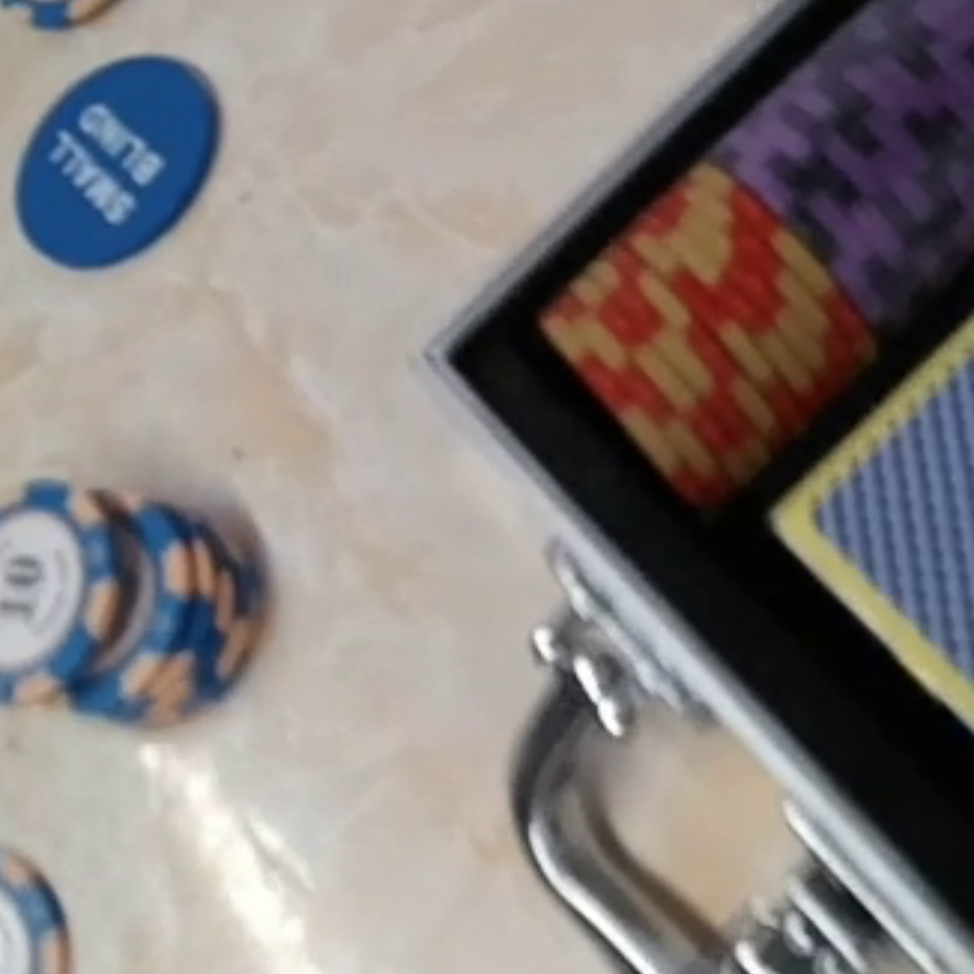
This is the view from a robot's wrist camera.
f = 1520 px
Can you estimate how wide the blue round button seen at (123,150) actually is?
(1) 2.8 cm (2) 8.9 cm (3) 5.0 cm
(3) 5.0 cm
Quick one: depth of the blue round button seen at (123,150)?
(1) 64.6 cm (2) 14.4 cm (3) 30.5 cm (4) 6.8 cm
(3) 30.5 cm
